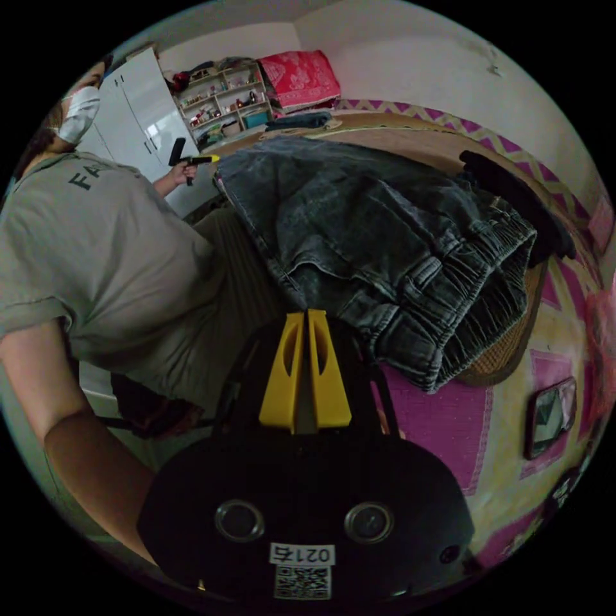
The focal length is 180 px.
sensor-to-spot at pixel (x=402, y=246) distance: 23.9 centimeters
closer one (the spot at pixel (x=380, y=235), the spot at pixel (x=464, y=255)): the spot at pixel (x=464, y=255)
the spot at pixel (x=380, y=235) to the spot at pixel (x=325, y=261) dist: 10.0 centimeters
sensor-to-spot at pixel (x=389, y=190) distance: 28.3 centimeters
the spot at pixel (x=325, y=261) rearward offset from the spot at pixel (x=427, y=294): 8.1 centimeters
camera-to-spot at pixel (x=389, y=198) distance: 27.5 centimeters
